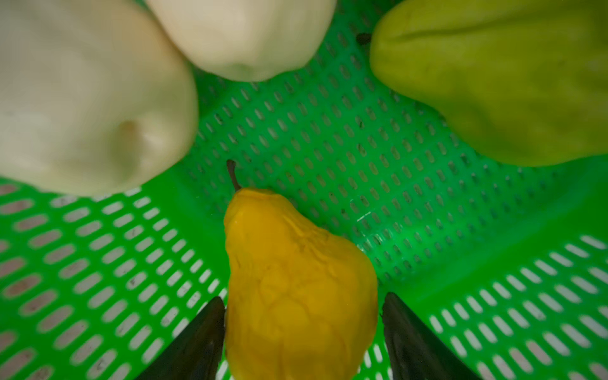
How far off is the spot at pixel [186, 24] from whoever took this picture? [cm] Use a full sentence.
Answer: Along the camera's viewing axis, the spot at pixel [186, 24] is 6.1 cm out.
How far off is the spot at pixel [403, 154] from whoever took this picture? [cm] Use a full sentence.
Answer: Along the camera's viewing axis, the spot at pixel [403, 154] is 11.5 cm out.
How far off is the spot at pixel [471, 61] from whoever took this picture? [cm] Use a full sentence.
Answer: Along the camera's viewing axis, the spot at pixel [471, 61] is 6.8 cm out.
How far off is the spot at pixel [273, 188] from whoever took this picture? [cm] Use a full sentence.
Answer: Along the camera's viewing axis, the spot at pixel [273, 188] is 12.5 cm out.
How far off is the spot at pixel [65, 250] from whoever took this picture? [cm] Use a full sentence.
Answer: Along the camera's viewing axis, the spot at pixel [65, 250] is 8.1 cm out.
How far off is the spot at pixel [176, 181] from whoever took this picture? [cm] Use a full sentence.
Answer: Along the camera's viewing axis, the spot at pixel [176, 181] is 12.2 cm out.
